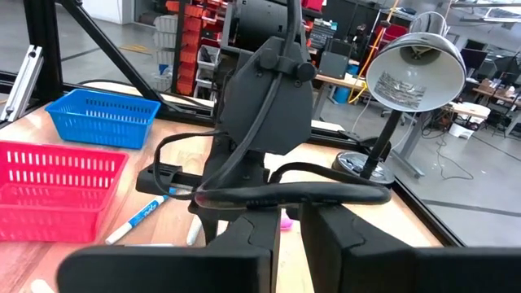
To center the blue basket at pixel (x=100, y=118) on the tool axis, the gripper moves 0.269 m to the left and 0.047 m down.
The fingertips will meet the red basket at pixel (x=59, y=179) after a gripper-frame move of 0.270 m to the left, 0.099 m down and 0.199 m forward.
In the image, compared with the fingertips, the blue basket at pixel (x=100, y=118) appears higher.
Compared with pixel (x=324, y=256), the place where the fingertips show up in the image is higher.
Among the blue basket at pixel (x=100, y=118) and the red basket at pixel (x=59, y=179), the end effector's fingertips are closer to the red basket.
